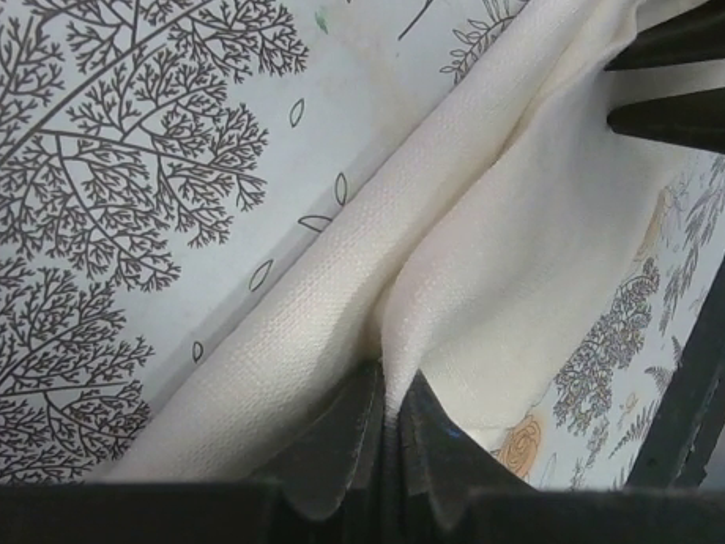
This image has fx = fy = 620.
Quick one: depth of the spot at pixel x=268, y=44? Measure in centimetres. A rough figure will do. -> 12
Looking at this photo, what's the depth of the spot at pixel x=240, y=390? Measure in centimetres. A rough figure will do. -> 12
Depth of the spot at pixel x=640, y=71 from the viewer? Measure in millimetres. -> 190
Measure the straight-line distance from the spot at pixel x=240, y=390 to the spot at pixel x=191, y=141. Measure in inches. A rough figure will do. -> 2
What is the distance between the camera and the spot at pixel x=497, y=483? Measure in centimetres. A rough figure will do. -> 8
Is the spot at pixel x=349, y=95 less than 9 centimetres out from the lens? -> No
